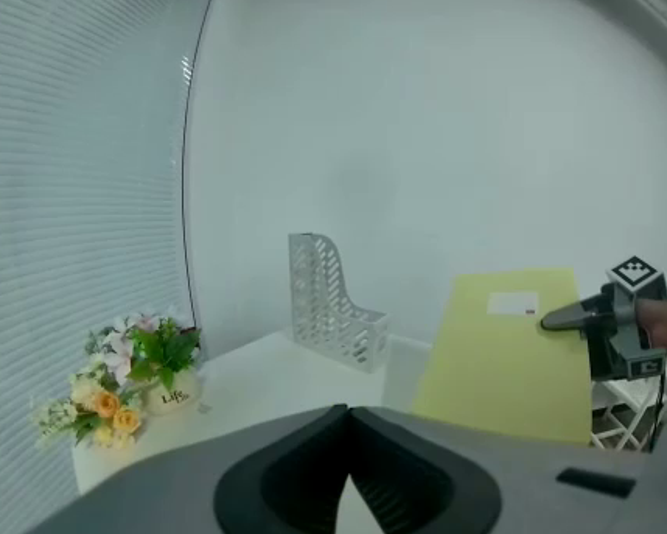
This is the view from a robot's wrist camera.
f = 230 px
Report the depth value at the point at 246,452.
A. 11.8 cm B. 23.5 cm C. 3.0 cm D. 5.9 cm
D
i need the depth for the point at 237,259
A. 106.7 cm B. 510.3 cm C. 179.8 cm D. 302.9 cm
A
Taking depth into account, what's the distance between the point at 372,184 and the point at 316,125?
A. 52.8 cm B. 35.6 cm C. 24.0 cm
B
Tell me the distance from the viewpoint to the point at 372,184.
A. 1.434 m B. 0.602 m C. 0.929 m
C
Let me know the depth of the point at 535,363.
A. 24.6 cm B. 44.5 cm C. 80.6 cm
A
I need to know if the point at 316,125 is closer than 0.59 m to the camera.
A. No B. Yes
A
